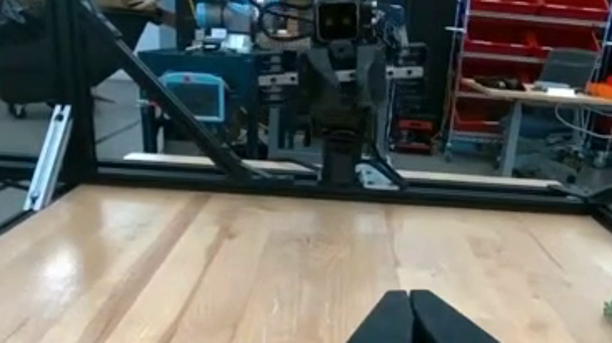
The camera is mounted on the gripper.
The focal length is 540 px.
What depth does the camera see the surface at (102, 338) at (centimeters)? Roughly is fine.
Depth: 40cm.
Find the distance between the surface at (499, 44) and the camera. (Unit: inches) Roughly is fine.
Estimated at 153in.
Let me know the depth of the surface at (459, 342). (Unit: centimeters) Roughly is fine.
8cm, roughly.
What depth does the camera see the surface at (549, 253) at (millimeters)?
Roughly 575mm from the viewpoint.
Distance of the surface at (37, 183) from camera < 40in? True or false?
true
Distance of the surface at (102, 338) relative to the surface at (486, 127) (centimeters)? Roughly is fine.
They're about 363cm apart.
